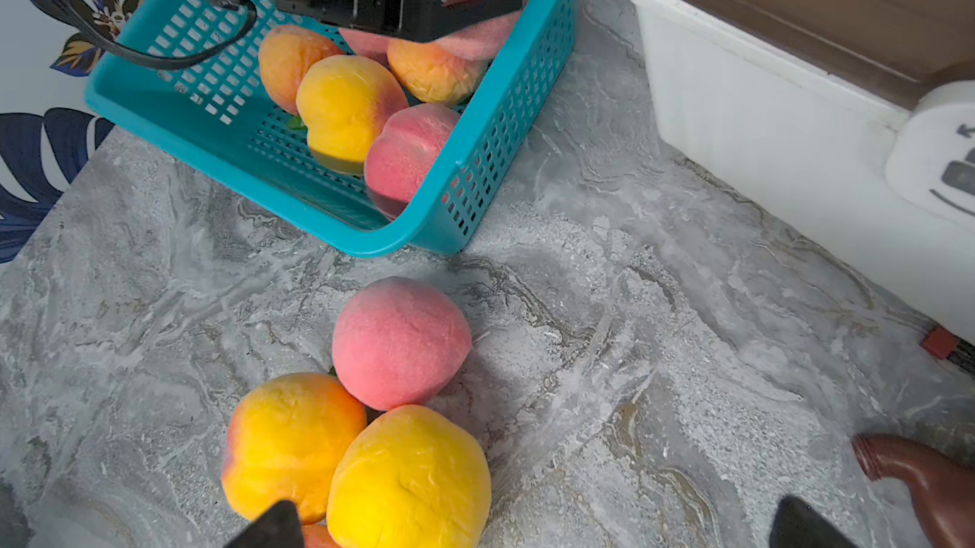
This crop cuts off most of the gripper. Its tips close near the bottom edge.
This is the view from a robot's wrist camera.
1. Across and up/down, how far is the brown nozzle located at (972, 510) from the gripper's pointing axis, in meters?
right by 0.182, then down by 0.092
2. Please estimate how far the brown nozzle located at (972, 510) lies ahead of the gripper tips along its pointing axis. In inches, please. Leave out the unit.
2.9
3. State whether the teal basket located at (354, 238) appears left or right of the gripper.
left
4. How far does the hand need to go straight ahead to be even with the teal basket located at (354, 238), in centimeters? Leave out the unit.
15.6
